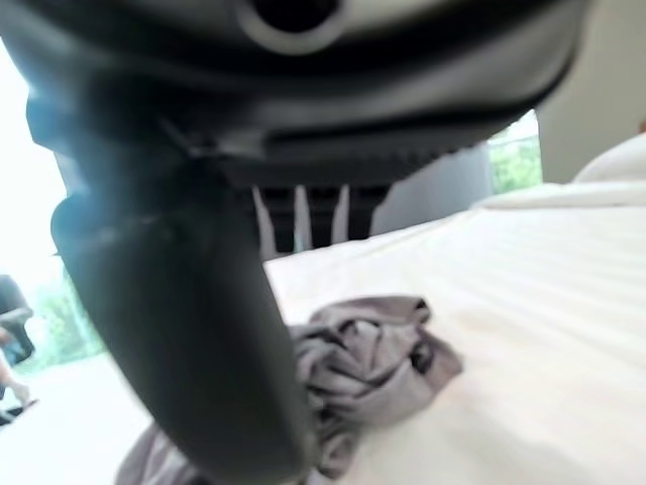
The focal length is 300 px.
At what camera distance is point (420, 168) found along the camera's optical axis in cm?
7.4

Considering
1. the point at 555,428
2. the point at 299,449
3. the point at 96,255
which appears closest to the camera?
the point at 96,255

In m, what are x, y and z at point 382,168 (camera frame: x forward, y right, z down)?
(0.074, 0.015, -0.021)

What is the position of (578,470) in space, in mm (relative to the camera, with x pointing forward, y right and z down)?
(100, 86, 73)

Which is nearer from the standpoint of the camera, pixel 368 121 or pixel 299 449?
pixel 368 121

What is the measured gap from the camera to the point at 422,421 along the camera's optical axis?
0.454 ft

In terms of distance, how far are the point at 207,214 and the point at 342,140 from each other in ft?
0.108

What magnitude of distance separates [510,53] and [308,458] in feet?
0.363

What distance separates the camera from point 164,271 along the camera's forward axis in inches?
2.49

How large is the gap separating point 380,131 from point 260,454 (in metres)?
0.088

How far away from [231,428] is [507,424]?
11.4cm

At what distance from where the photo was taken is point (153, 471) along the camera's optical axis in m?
0.134

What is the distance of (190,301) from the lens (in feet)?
0.218

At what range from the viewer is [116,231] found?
6.0cm

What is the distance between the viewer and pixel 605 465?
0.322 ft

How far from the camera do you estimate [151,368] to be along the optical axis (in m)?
0.069

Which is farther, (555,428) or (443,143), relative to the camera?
(555,428)

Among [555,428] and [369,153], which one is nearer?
[369,153]

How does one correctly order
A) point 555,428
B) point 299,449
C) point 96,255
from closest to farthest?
point 96,255 → point 299,449 → point 555,428

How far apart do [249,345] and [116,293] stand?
0.031 meters

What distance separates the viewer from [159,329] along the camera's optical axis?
0.066 m

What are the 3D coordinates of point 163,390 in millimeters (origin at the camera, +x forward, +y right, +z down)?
(71, -36, 32)
